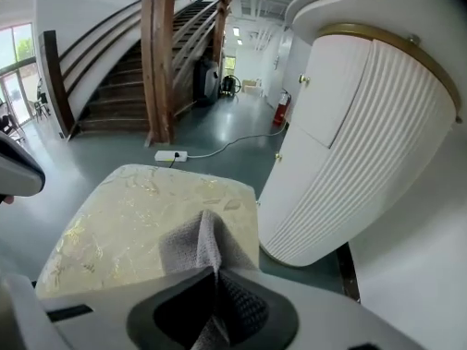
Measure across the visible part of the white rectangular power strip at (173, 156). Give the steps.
Actual size ≈ 24.4 cm
Edges: (154, 156), (187, 156)
Apparent size = 187 - 154 = 33 px
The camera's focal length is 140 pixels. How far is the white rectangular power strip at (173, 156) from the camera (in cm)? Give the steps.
Distance = focal length · actual size / apparent size = 140 · 24.4 / 33 = 103.5 cm
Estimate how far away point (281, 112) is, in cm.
167.0
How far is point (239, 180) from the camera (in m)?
0.880
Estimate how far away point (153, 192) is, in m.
0.177
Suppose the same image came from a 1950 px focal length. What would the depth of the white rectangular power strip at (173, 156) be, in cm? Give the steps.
Distance = focal length · actual size / apparent size = 1950 · 24.4 / 33 = 1441.8 cm
